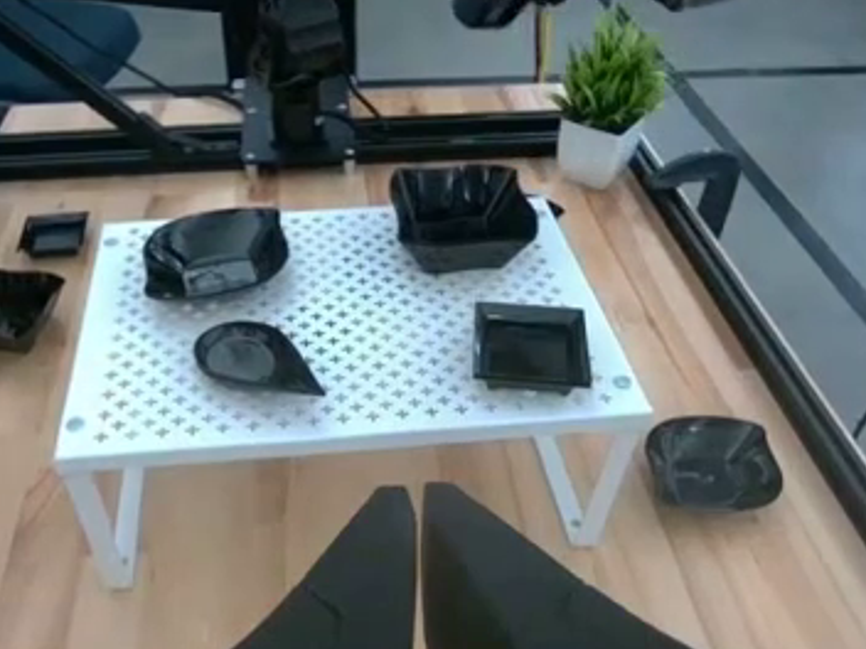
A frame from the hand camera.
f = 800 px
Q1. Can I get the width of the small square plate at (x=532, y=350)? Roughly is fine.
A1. My estimate is 6 centimetres.

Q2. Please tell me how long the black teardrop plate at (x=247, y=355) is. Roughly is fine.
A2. Roughly 6 centimetres at its longest.

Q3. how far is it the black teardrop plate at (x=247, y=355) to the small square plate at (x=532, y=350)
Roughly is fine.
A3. About 16 centimetres, straight-line.

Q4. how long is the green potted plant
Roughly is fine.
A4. 15 centimetres, roughly.

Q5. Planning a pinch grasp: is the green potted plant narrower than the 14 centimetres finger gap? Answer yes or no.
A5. Yes

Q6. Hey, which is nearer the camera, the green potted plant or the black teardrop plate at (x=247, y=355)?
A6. The black teardrop plate, by the look of it.

